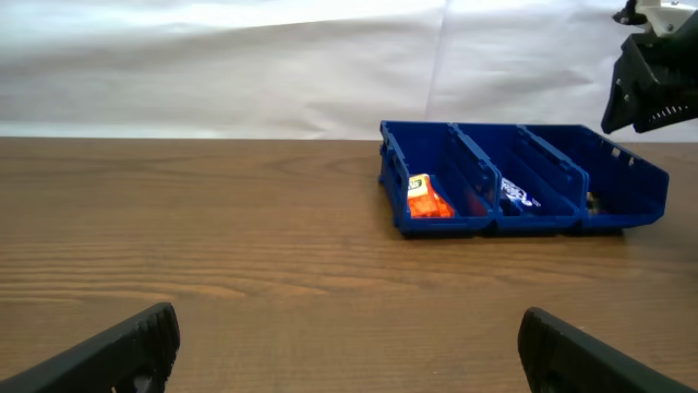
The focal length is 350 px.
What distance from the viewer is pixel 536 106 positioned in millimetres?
588

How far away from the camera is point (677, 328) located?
308 mm

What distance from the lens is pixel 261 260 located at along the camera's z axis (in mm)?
347

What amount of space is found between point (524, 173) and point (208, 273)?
0.393 metres

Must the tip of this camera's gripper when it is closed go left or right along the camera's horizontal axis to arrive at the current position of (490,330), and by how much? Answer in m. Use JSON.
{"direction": "right", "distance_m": 0.124}

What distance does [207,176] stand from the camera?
18.82 inches

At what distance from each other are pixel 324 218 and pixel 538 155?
10.67 inches

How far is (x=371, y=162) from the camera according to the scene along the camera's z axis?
0.548 metres

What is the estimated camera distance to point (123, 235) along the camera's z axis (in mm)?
367

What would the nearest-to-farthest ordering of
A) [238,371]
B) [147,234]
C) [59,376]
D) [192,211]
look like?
1. [59,376]
2. [238,371]
3. [147,234]
4. [192,211]

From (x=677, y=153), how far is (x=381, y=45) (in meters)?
0.581

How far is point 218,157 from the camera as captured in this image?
527mm

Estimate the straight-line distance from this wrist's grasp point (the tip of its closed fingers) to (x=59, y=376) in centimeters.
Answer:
6.1

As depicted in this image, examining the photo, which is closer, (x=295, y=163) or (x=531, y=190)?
(x=531, y=190)

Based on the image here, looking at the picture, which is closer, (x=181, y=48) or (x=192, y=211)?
(x=192, y=211)

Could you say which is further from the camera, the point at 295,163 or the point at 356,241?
the point at 295,163

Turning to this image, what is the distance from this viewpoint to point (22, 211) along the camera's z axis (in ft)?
1.284

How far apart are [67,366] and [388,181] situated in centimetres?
38.1

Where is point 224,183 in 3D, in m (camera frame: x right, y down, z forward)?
(-0.154, -0.018, 0.464)

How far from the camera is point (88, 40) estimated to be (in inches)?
19.54

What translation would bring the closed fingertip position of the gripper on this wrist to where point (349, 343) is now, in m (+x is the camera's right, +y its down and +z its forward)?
(0.006, 0.078, 0.179)

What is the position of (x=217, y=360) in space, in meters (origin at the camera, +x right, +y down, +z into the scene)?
(-0.090, 0.119, 0.256)

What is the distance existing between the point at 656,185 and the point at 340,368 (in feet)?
1.262

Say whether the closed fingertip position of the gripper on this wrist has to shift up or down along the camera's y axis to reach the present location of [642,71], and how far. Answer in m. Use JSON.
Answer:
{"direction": "up", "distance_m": 0.149}

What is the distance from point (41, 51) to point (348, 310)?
565 millimetres

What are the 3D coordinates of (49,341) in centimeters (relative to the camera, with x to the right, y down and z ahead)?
(-21.7, 10.7, 26.1)

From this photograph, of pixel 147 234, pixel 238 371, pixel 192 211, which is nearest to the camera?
pixel 238 371
